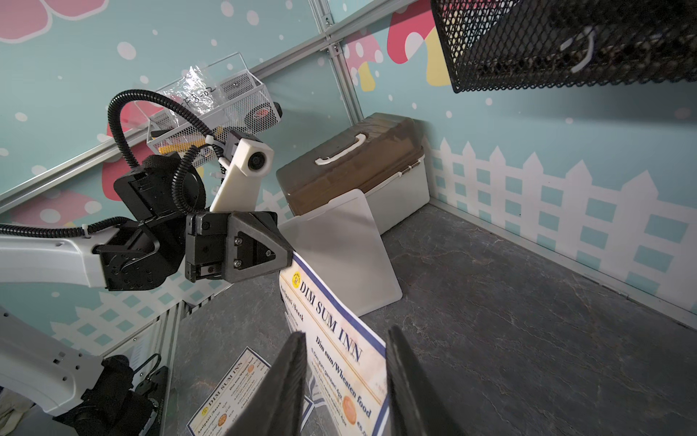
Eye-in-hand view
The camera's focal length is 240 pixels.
1. What's the straight-line gap from fingertip to the menus at 345,347?
~4.5 centimeters.
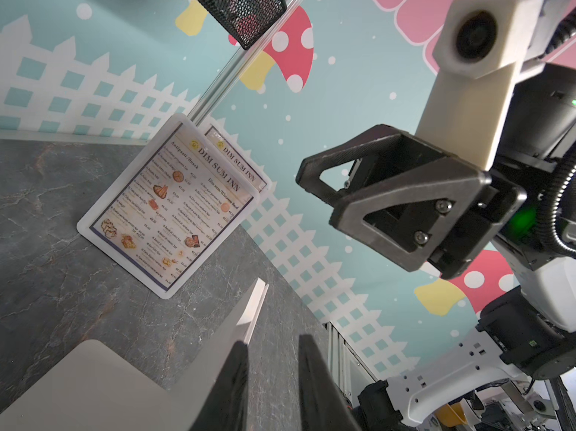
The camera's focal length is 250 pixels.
2. What's the straight-line gap from fingertip to the menu at 183,198?
~31.3 centimeters.
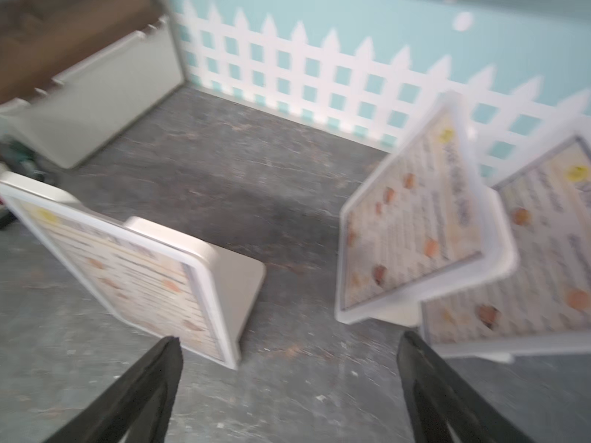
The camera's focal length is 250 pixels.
3. What's the straight-line gap from fingertip to the menu at 576,287?
~23.4 centimeters.
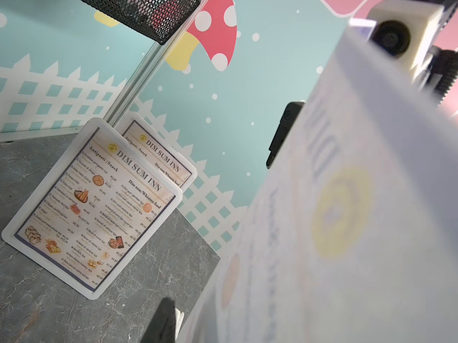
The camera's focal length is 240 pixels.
4. What's the straight-line gap from fingertip to the menu at 93,213?
~30.6 centimeters.
